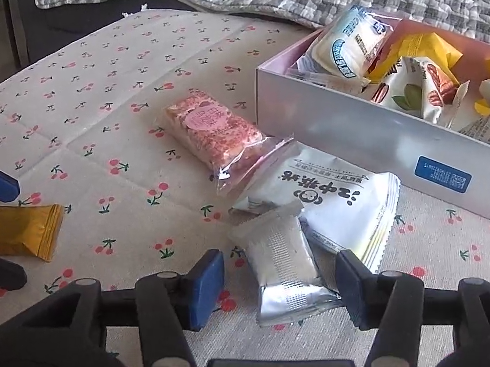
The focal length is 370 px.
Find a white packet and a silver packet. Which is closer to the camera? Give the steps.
White packet: at (351, 203), depth ≈ 17.4 cm
Silver packet: at (292, 291), depth ≈ 13.6 cm
Depths: 13.6 < 17.4
Closer: silver packet
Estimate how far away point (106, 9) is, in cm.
59.0
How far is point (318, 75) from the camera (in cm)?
24.1
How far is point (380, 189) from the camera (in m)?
0.18
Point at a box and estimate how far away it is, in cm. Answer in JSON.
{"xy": [447, 165], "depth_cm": 18.7}
